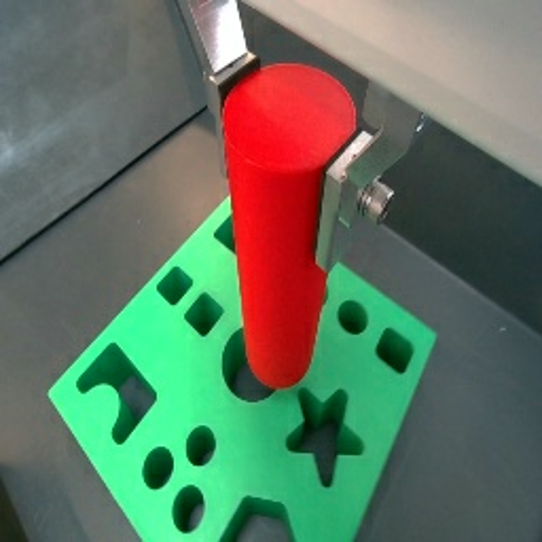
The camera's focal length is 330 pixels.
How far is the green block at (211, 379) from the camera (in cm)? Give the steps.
Real span ≈ 22.9 cm
Edge pixels: (121, 312), (369, 495)
Span in pixels = √((369 - 121)² + (495 - 312)²) = 308 px
Depth = focal length × real span / span in pixels = 330 × 22.9 / 308 = 24.5 cm
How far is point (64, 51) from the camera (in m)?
0.433
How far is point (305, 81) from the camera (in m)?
0.128
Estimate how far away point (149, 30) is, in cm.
49.1
